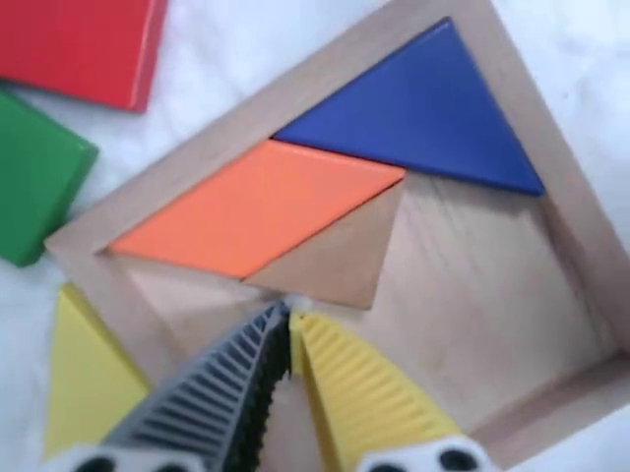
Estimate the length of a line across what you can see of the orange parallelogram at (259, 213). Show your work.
True size ≈ 2.6 cm
Edges: (228, 165), (284, 253)
Apparent size = √((284 − 228)² + (253 − 165)²) = 104 px
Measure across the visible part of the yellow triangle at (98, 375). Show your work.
True size ≈ 2.3 cm
Edges: (50, 371), (142, 379)
Apparent size = √((142 − 50)² + (379 − 371)²) = 92 px
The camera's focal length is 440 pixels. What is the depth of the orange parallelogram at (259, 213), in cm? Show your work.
Distance from the camera = focal length × true size ÷ apparent size = 440 × 2.6 ÷ 104 = 11.0 cm
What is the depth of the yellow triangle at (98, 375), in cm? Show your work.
Distance from the camera = focal length × true size ÷ apparent size = 440 × 2.3 ÷ 92 = 11.0 cm
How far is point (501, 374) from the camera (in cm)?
12.8
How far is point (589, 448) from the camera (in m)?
0.134
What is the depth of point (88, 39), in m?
0.102
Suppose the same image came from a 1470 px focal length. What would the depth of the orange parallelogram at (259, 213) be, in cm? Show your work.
Distance from the camera = focal length × true size ÷ apparent size = 1470 × 2.6 ÷ 104 = 36.8 cm
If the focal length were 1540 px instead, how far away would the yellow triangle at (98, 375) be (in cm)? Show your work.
Distance from the camera = focal length × true size ÷ apparent size = 1540 × 2.3 ÷ 92 = 38.5 cm
